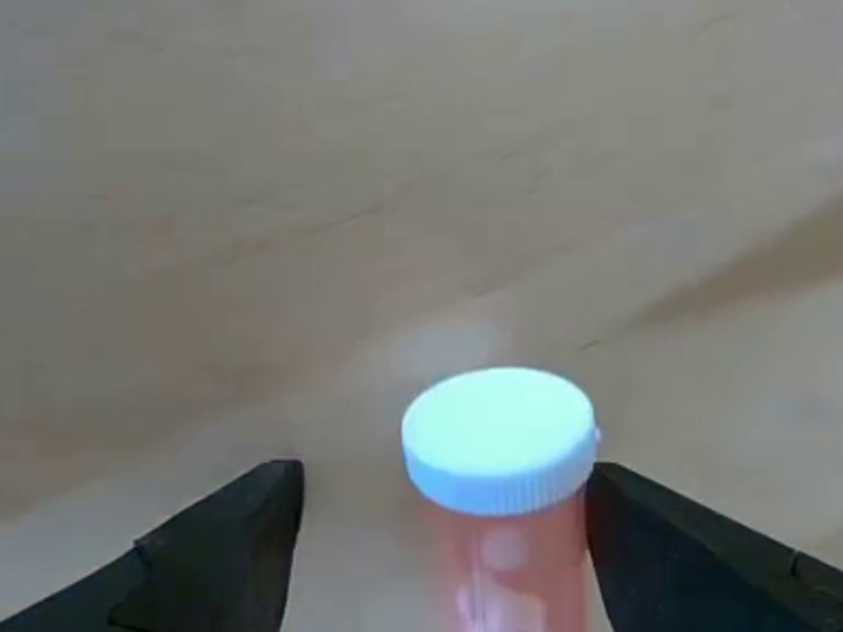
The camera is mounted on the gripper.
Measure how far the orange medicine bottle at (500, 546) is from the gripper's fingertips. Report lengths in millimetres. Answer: 11
